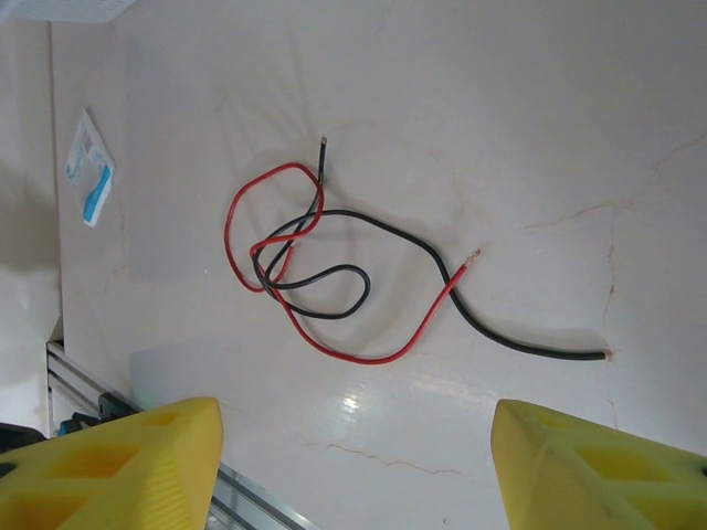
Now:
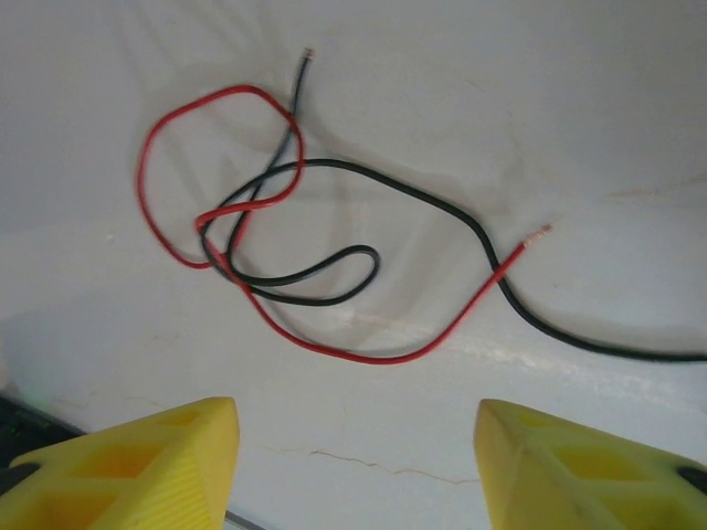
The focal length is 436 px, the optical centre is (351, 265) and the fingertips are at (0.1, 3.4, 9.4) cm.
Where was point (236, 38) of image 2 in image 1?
[290, 133]
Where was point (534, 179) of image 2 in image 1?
[472, 218]
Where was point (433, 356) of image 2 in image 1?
[411, 356]
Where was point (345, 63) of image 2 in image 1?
[351, 146]
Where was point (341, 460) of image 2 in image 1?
[350, 453]
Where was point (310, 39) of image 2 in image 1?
[332, 132]
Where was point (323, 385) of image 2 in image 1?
[338, 385]
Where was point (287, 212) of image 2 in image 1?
[317, 250]
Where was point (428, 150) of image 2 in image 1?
[403, 201]
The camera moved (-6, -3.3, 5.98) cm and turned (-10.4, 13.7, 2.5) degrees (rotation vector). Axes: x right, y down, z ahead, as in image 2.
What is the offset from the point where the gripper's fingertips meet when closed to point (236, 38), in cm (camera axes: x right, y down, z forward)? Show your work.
Same point in image 1: (290, 133)
Lens distortion: small
Without the rotation = (290, 133) rotated by (10.4, -13.7, -2.5) degrees = (159, 33)
Disparity in x = 159 - 236 = -77 px
Pixels from centre = 159 - 351 = -192 px
Depth = (focal length * move right - pixels from centre * move ahead) / disparity = (436 * (-6) - (-192) * 5.98) / (-77) = (-2616 - (-1148.16)) / (-77) = -1467.84 / (-77) = 19.1 cm
Right of the camera: about -5.1 cm
Down from the camera: about -10.1 cm
Offset = (right, down, depth) - fingertips = (-5.1, -10.1, 19.1) - (0.1, 3.4, 9.4) = (-5.2, -13.5, 9.7) cm
Would the fingertips close on that exact spot? no
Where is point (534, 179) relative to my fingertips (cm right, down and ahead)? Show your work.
Same point in image 1: (472, 218)
Lens distortion: small
Without the rotation = (472, 218) rotated by (10.4, -13.7, -2.5) degrees = (363, 135)
Disparity in x = 363 - 534 = -171 px
Pixels from centre = 363 - 351 = 12 px
Depth = (focal length * move right - pixels from centre * move ahead) / disparity = (436 * (-6) - 12 * 5.98) / (-171) = (-2616 - 71.76) / (-171) = -2687.76 / (-171) = 15.7 cm
Right of the camera = (x - centre x) * depth / focal length = (534 - 351) * 15.7 / 436 = 6.6 cm
Down from the camera = (y - centre y) * depth / focal length = (179 - 265) * 15.7 / 436 = -3.1 cm
Offset = (right, down, depth) - fingertips = (6.6, -3.1, 15.7) - (0.1, 3.4, 9.4) = (6.5, -6.5, 6.3) cm
Would the fingertips close on that exact spot? no
